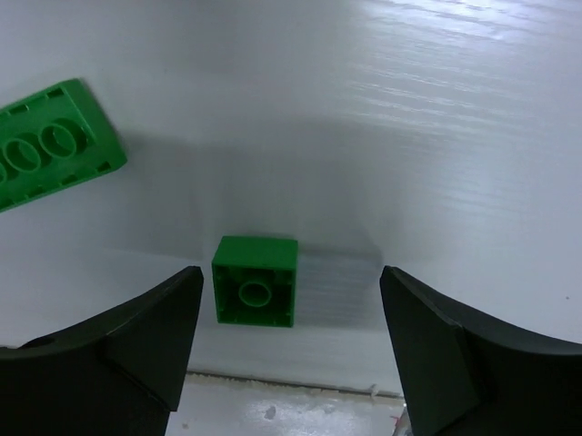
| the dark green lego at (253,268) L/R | Left |
